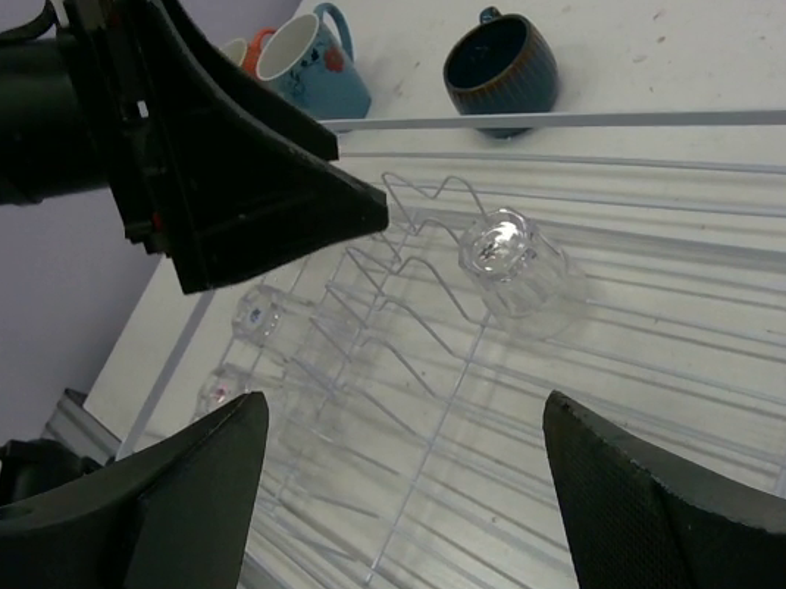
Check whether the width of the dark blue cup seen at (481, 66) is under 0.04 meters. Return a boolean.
false
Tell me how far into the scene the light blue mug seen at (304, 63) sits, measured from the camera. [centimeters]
53.9 centimeters
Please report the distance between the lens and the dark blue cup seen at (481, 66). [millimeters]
487 millimeters
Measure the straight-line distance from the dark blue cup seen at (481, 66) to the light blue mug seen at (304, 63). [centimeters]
16.9 centimeters
